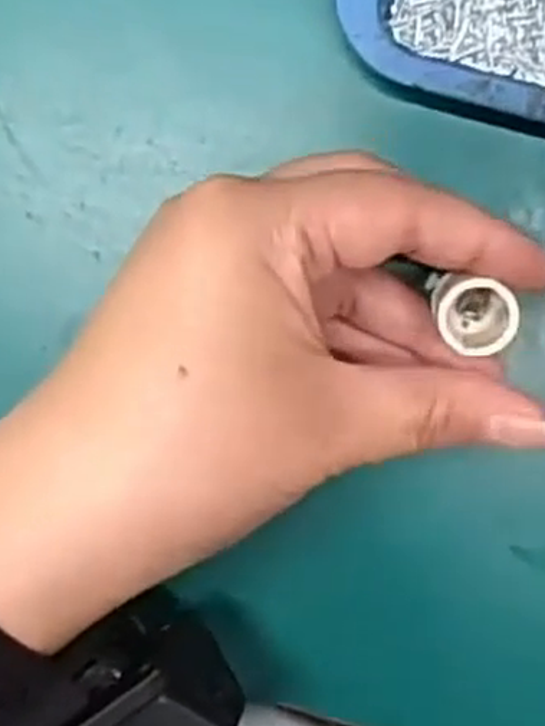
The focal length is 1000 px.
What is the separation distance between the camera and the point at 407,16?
0.26m

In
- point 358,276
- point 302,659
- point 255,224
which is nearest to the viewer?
point 255,224

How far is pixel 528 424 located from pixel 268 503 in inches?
2.52

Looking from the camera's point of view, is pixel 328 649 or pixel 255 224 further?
pixel 328 649

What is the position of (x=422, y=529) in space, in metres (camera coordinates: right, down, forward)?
(0.045, 0.051, 0.302)

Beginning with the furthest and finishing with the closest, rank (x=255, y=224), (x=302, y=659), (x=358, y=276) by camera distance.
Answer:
(x=302, y=659)
(x=358, y=276)
(x=255, y=224)

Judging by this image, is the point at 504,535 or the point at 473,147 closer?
the point at 473,147

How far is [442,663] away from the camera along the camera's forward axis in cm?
30.4

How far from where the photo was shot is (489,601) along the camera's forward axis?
307mm

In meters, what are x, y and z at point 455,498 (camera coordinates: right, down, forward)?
(0.055, 0.041, 0.304)

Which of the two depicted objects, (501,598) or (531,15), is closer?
(531,15)

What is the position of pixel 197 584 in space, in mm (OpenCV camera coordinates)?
(-21, 63, 279)

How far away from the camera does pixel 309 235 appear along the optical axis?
21.3cm

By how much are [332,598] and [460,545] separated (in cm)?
4.3

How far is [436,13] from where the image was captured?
260 mm

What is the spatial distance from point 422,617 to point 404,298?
0.10m

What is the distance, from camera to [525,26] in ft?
0.86

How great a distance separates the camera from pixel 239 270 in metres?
0.20

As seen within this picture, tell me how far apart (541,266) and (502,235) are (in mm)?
14

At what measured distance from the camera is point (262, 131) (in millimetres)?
277

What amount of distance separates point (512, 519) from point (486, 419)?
85 millimetres

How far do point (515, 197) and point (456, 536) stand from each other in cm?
10.3

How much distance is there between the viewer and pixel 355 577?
298mm
